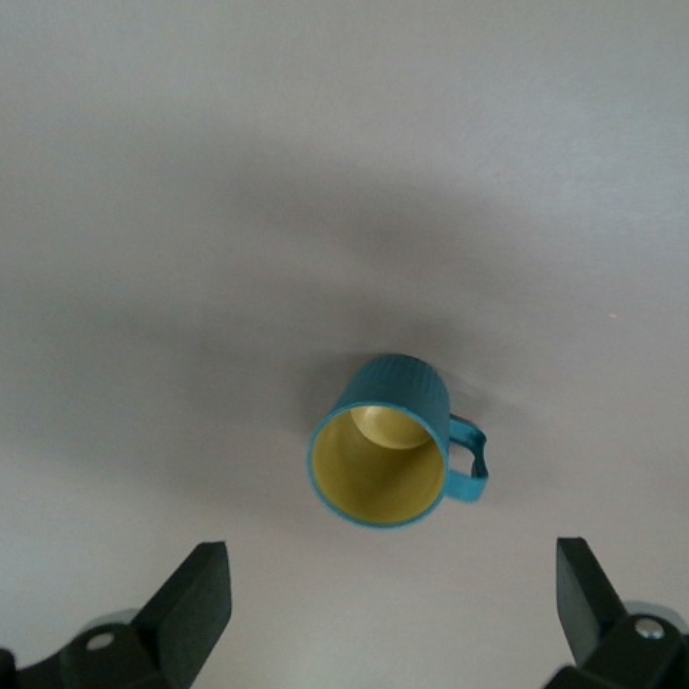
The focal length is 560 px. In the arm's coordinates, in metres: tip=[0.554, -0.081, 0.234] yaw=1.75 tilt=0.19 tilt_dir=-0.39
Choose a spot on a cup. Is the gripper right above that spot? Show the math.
Cup: pixel (379, 470)
Spot straight below the gripper: (445, 340)
Gap right in the image ≈ -0.044 m
Gap up in the image ≈ -0.084 m
Image right, in the arm's axes = (cos(yaw), sin(yaw)) = (cos(1.75), sin(1.75)) = (-0.178, 0.984)
Image up, in the arm's axes = (-sin(yaw), cos(yaw)) = (-0.984, -0.178)
Move = gap right × image right + gap up × image up = -0.044 × (-0.178, 0.984) + (-0.084) × (-0.984, -0.178) = (0.090, -0.028) m
Goal = tip + move = (0.554, -0.081) + (0.090, -0.028) = (0.644, -0.109) m
Length of the move = √(0.090² + (-0.028)²) = 0.094 m
Lined up (within 0.02 m)? 0.094 ≥ 0.02, so no
